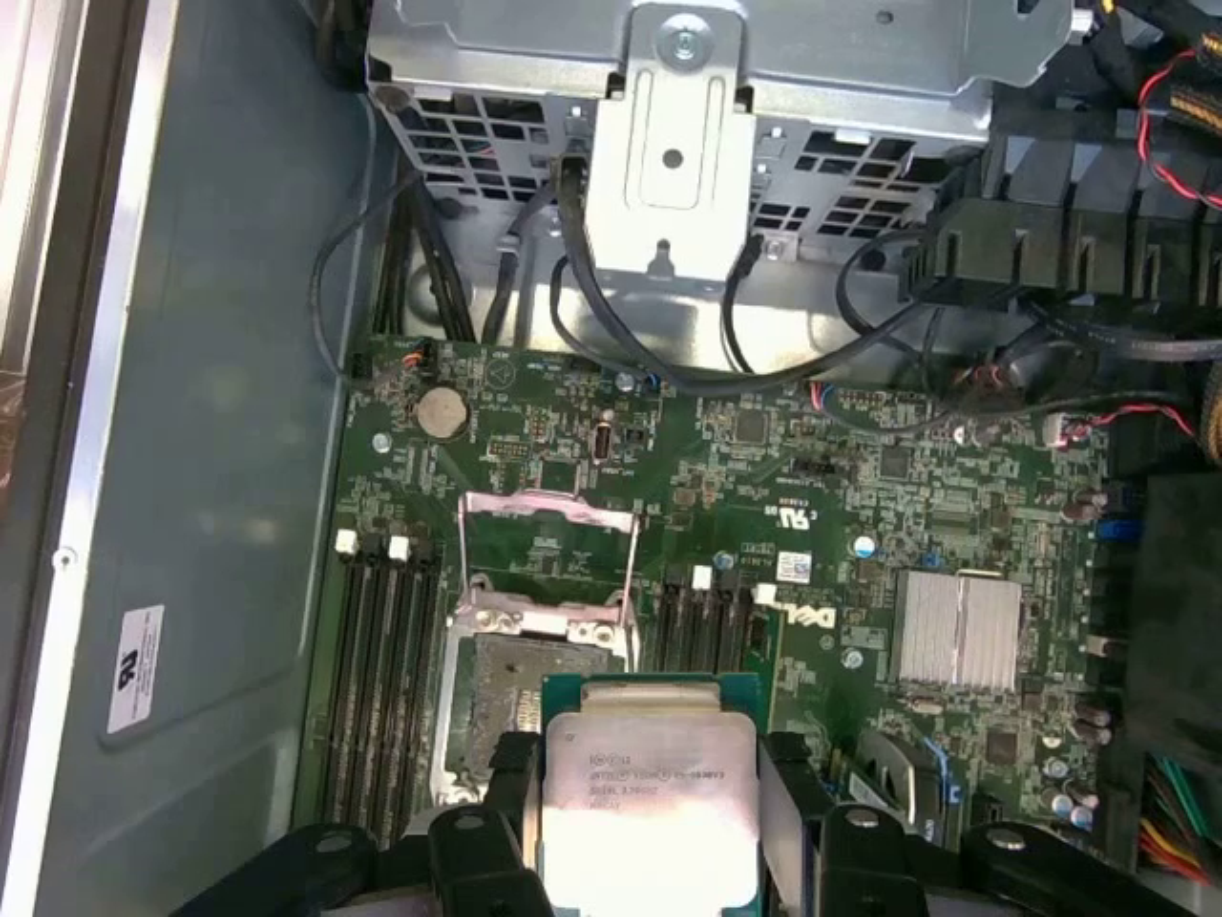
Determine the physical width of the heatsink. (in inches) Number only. 1.8
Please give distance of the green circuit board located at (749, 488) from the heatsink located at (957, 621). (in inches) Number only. 3.7
